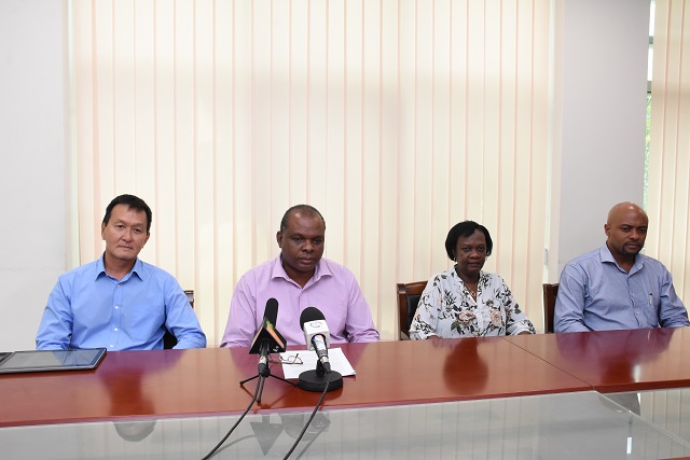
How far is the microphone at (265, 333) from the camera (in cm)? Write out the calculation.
Edges: (273, 298), (265, 378)
Real size across the view ≈ 23.0 cm
Size in the image = √((273 - 265)² + (378 - 298)²) = 80 px
Focal length ≈ 580 px
Depth = focal length × real size / size in the image = 580 × 23.0 / 80 = 166.8 cm
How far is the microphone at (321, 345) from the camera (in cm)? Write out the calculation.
Edges: (314, 306), (314, 392)
Real size across the view ≈ 24.2 cm
Size in the image = 392 - 306 = 86 px
Depth = focal length × real size / size in the image = 580 × 24.2 / 86 = 163.2 cm
